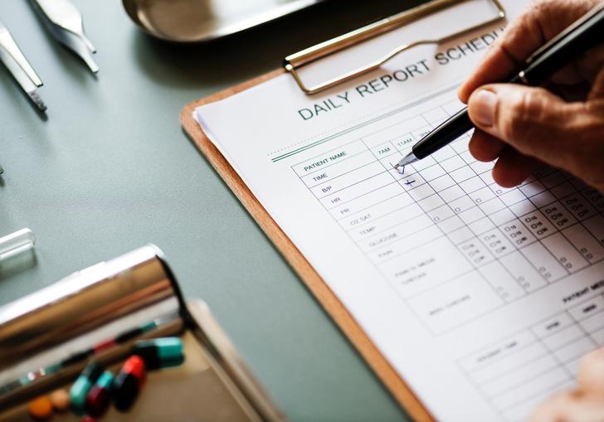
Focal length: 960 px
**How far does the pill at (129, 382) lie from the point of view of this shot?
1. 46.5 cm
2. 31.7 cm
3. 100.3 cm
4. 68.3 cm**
2

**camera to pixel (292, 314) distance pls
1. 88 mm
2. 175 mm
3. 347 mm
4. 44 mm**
3

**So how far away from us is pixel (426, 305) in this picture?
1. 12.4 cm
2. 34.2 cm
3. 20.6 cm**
2

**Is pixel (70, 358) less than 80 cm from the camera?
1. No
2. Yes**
2

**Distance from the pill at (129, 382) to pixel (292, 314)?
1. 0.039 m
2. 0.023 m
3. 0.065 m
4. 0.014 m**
3

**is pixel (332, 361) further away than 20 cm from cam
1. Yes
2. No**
1

